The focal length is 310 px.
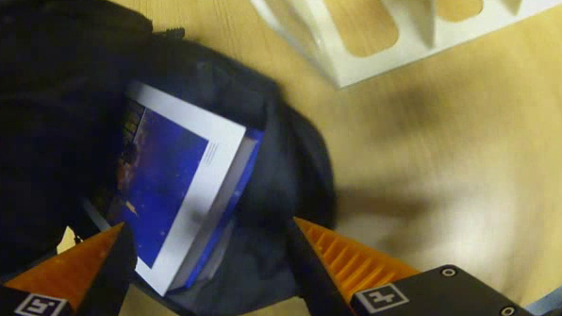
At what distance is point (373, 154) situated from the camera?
0.714ft

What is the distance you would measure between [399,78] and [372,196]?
0.099 m

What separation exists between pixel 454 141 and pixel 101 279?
8.82 inches

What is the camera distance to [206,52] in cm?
26.2

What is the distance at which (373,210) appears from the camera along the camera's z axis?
0.715 ft

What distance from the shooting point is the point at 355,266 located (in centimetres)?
11.5

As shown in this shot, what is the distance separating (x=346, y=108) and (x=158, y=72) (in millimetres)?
184

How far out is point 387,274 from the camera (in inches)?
4.19

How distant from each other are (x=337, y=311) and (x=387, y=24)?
0.227 meters

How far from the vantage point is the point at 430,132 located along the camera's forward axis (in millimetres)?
200

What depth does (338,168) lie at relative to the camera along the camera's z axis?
0.231m

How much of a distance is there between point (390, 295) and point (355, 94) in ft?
0.574

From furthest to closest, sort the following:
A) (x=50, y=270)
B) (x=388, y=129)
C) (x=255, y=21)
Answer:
(x=255, y=21)
(x=388, y=129)
(x=50, y=270)

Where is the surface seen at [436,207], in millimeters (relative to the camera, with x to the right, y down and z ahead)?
(114, 45, 196)

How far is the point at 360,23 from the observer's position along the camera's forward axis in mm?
222

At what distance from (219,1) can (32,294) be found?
0.340m

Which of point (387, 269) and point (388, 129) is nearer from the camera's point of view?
point (387, 269)

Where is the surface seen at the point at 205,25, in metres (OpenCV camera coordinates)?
(-0.079, -0.166, 0.297)

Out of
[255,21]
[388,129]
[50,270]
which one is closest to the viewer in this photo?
[50,270]

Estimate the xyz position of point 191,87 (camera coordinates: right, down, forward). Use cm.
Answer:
(-8.2, -7.5, 26.4)

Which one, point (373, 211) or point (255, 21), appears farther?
point (255, 21)

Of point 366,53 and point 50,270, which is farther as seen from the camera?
point 366,53

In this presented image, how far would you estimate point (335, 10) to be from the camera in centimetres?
23.1
